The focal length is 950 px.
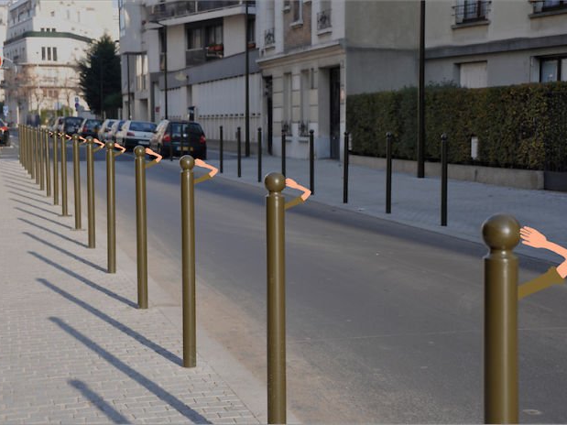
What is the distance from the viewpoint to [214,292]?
8146 millimetres

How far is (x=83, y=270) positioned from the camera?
8758mm

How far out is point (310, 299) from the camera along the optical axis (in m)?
7.74

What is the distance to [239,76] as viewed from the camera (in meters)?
46.0

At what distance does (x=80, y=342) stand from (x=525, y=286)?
156 inches

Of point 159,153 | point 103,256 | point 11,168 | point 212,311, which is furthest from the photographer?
point 159,153

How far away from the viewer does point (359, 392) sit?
515 cm

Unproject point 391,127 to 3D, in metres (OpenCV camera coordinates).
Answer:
(2.93, -2.30, 25.79)

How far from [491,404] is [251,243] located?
29.1 ft

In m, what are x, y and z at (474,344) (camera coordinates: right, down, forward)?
(1.24, 0.86, 6.18)

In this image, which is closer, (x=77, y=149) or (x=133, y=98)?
(x=77, y=149)

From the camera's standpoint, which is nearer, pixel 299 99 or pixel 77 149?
pixel 77 149

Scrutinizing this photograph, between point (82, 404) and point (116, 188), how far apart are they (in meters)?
14.7

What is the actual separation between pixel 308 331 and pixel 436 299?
155cm

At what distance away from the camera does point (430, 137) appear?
23.3 meters

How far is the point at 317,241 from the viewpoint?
1146 centimetres

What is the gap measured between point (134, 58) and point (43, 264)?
6930 centimetres

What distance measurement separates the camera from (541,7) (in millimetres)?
24545

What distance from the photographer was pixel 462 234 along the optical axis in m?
12.0

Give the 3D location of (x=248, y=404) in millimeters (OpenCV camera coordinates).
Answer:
(-172, 948, 4699)

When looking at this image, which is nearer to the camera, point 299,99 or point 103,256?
point 103,256

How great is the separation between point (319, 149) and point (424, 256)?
75.9 ft

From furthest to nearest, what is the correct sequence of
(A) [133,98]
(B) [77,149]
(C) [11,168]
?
(A) [133,98] → (C) [11,168] → (B) [77,149]
